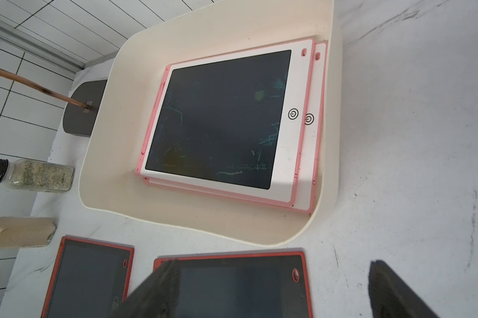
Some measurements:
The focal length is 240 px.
Moving forward 10 centimeters along where it's aimed, does the hand stay short of the top pink-framed writing tablet located at (224, 136)? Answer in JSON.
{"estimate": true}

Which direction and how far sideways to align the fingertips with the top pink-framed writing tablet located at (224, 136) in cm? Answer in JSON. Count right as positive.
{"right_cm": -6.7}

